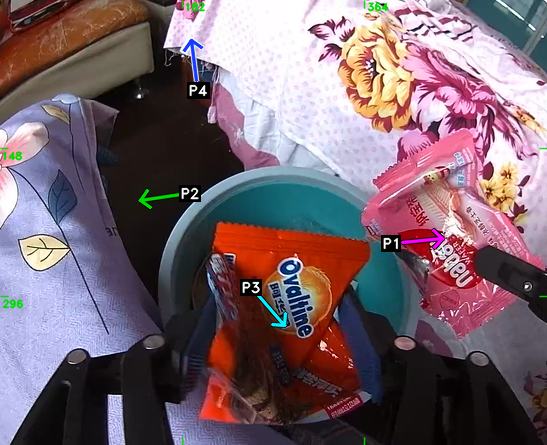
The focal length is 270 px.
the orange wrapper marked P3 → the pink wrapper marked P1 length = 10.0 centimeters
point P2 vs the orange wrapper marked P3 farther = point P2
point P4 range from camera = 36.0 centimeters
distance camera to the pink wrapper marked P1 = 13.1 centimeters
